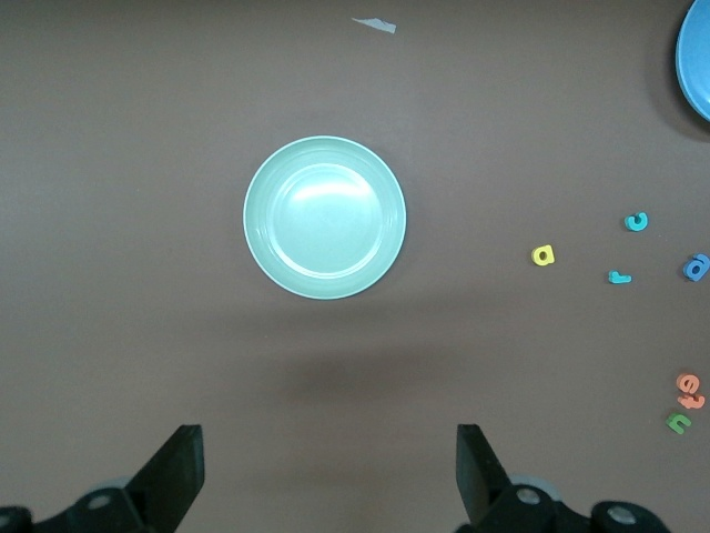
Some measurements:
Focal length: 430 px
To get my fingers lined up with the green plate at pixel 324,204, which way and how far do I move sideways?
Left 33mm
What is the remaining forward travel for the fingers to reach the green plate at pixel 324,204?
Approximately 387mm
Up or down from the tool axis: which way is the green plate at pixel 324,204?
Up
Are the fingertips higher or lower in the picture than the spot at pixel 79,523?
Higher
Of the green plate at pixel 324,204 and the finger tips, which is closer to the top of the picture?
The green plate at pixel 324,204
